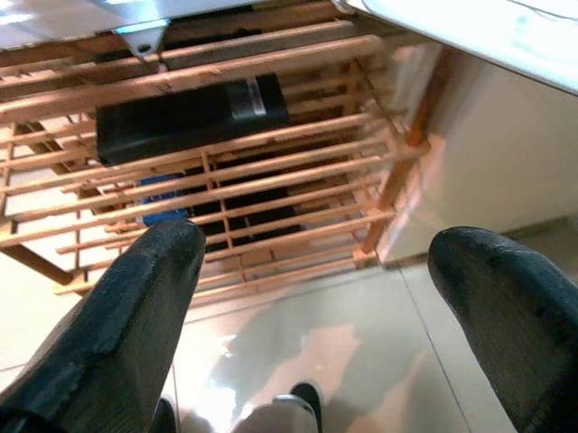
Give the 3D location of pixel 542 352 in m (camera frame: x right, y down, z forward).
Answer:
(0.045, 0.025, 0.065)

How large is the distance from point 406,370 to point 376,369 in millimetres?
62

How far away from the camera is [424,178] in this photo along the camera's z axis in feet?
1.775

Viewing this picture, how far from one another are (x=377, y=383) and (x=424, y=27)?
692 mm

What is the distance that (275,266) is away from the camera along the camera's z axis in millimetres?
847

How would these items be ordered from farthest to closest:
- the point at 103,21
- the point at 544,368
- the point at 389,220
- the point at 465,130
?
1. the point at 389,220
2. the point at 465,130
3. the point at 103,21
4. the point at 544,368

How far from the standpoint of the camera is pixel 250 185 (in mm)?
478

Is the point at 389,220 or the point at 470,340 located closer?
the point at 470,340

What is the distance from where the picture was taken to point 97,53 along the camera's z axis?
335mm

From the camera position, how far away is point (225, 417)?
72.3cm

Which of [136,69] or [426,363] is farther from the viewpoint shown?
[426,363]

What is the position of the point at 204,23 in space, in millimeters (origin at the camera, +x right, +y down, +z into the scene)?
(-77, -172, 331)

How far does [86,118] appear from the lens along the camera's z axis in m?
0.494

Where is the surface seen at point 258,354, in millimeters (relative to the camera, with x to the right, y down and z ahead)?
(-65, 301, 776)

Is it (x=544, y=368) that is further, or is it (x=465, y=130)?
(x=465, y=130)

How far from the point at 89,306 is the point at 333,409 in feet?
2.527

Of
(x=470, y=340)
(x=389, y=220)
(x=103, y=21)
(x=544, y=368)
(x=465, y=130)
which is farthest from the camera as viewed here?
(x=389, y=220)

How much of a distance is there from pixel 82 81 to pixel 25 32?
0.055 metres

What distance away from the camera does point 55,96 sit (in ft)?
0.966

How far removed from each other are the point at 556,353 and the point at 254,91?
1.481ft

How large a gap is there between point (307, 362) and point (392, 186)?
1.352 feet

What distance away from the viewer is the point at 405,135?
0.491 m

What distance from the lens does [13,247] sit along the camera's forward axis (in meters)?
0.478
